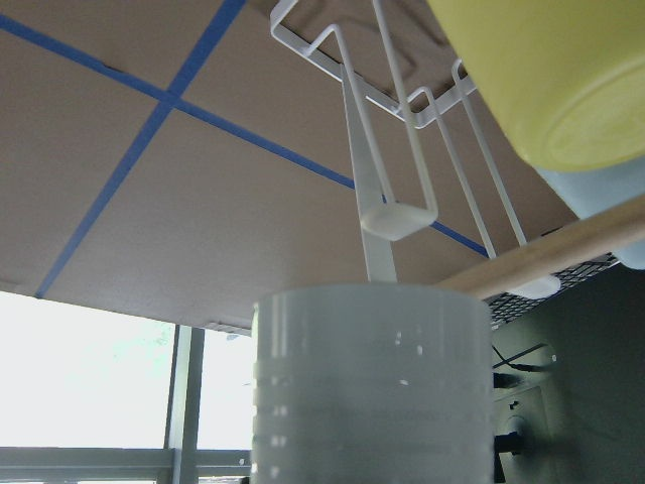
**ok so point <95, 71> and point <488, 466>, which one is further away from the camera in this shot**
Point <95, 71>.

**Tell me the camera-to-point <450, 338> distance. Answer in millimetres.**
104 mm.

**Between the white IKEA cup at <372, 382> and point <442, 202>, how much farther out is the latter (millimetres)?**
341 mm.

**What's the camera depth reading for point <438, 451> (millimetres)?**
98 mm.

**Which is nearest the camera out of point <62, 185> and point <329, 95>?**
Point <329, 95>.

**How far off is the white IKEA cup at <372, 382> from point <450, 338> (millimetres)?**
21 mm.

